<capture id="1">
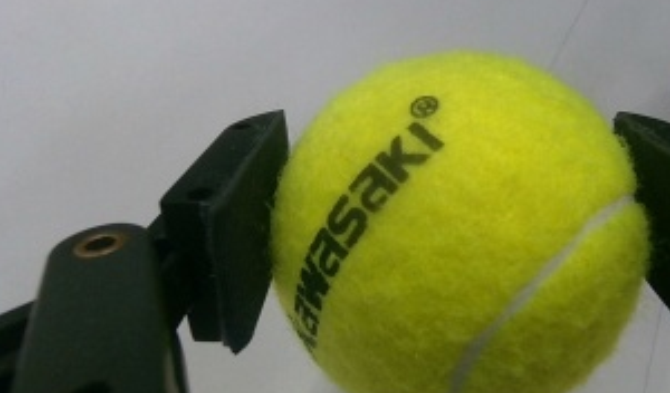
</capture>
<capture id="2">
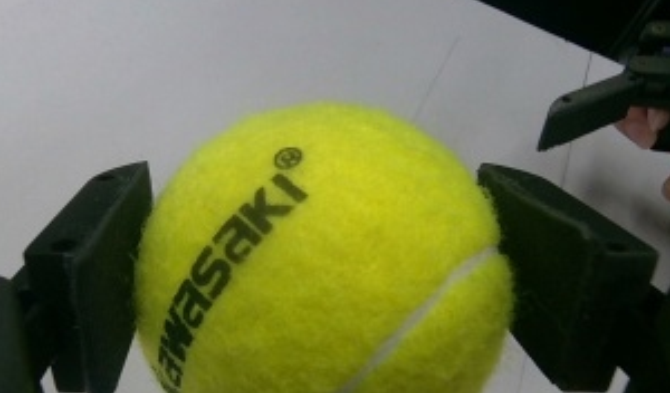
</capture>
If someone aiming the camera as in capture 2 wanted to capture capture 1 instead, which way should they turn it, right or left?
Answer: Left.
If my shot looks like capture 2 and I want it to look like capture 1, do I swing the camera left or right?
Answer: Left.
